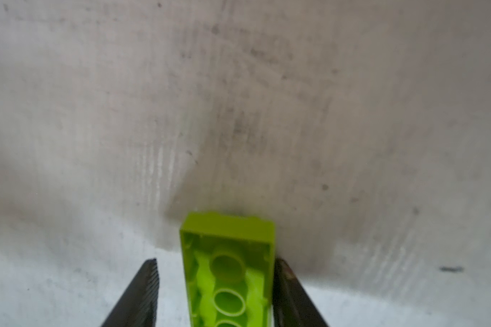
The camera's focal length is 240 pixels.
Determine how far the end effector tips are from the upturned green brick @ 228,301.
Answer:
approximately 0.9cm
